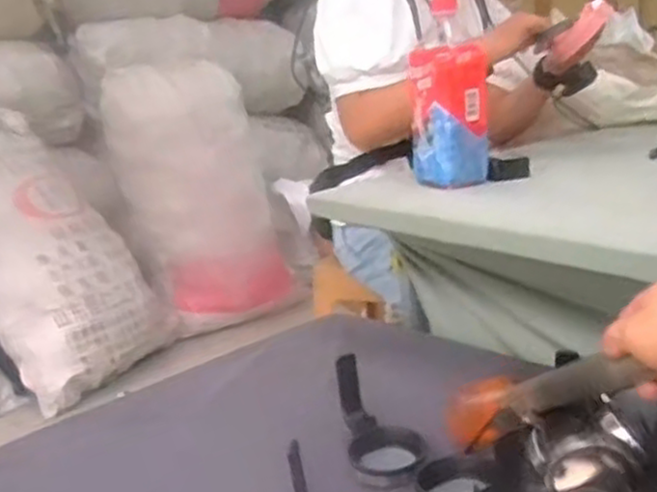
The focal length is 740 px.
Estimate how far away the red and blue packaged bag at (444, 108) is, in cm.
90.6
